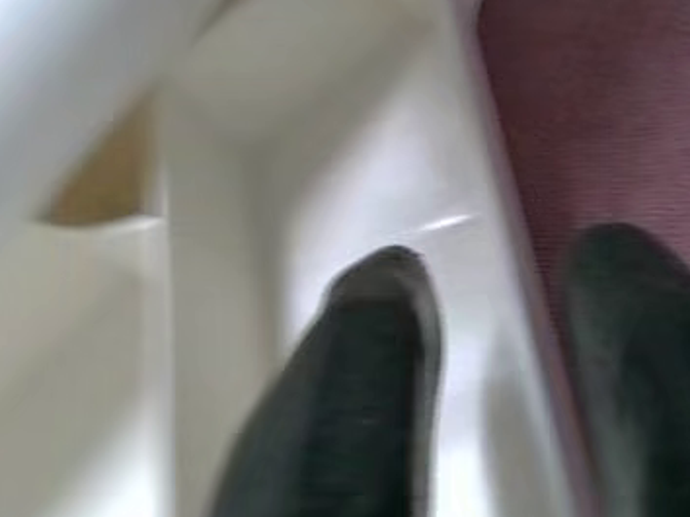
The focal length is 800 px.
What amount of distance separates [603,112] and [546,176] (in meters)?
0.017

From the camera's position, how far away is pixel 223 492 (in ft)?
0.213

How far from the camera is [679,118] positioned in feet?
0.451

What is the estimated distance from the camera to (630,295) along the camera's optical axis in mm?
74

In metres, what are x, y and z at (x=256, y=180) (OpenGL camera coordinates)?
(-0.019, 0.017, -0.169)

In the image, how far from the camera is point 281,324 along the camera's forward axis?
15.5 centimetres

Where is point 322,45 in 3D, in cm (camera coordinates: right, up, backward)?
(-0.5, 4.3, -15.8)

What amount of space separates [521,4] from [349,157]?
4.9cm

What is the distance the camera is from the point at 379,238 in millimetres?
151

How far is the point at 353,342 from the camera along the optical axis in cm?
7.3

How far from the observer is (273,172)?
0.168 meters

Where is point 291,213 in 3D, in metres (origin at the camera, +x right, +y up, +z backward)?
(-0.011, 0.009, -0.163)

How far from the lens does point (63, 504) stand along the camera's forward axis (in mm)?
171

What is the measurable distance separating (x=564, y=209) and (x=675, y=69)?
3.5cm

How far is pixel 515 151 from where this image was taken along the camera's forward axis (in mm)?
150
